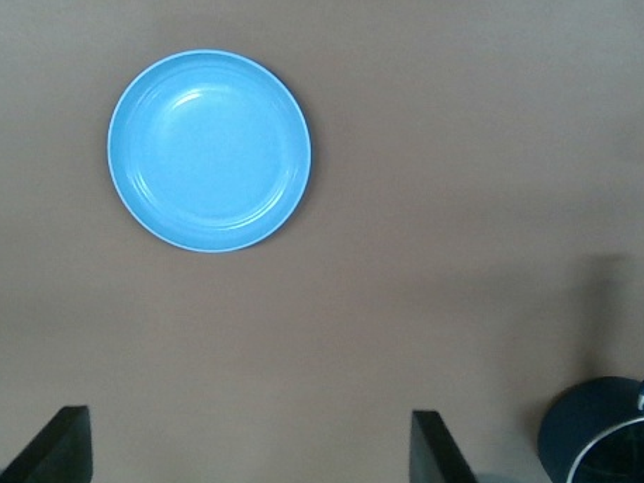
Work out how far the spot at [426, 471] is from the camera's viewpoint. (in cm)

13.2 cm

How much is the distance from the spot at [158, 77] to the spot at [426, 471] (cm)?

47.2 cm

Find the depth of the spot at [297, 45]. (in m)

0.524 m

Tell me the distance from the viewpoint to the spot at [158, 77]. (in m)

0.512 m

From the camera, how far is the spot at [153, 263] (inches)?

22.8 in

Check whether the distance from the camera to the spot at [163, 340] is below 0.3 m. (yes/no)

no

